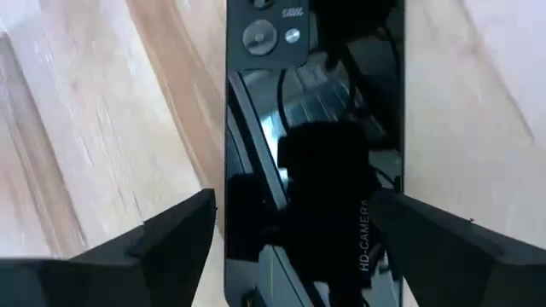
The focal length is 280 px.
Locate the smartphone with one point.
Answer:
[311, 145]

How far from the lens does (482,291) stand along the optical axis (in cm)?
6.0

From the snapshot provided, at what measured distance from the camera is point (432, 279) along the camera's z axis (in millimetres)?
76

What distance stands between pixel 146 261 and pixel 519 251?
0.082 metres

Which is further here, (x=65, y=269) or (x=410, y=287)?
(x=410, y=287)

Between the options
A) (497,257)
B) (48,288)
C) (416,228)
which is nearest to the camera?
(48,288)

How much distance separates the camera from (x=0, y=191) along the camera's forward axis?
203 millimetres

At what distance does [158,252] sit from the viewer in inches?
2.51

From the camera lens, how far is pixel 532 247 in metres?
0.062

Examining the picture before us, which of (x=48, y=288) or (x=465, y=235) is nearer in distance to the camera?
(x=48, y=288)

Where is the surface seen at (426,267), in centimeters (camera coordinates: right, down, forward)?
(4.4, 3.2, 7.8)

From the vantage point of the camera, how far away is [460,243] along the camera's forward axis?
0.216 ft

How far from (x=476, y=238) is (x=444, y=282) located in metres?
0.015

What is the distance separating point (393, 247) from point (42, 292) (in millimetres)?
95

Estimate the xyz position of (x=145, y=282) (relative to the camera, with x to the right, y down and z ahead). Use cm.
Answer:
(-2.8, 2.7, 5.9)

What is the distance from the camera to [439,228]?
2.87 inches

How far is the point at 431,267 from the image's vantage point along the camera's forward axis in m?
0.076
